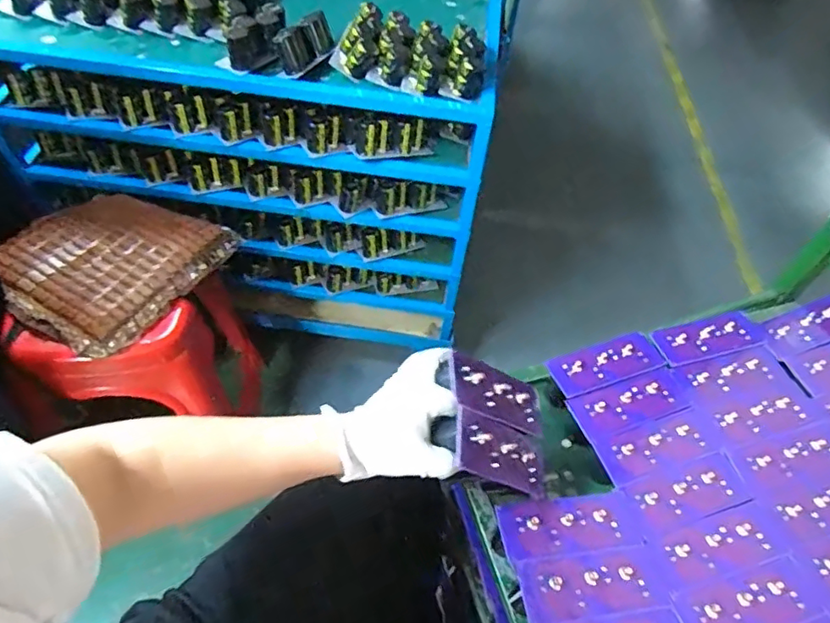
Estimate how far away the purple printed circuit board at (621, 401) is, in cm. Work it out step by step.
Edge pixels: (577, 423), (678, 382)
Real size ≈ 12.3 cm
Size in the image = √((678 - 577)² + (423 - 382)²) = 109 px
Focal length ≈ 560 px
Distance from the camera = focal length · real size / size in the image = 560 · 12.3 / 109 = 63.2 cm
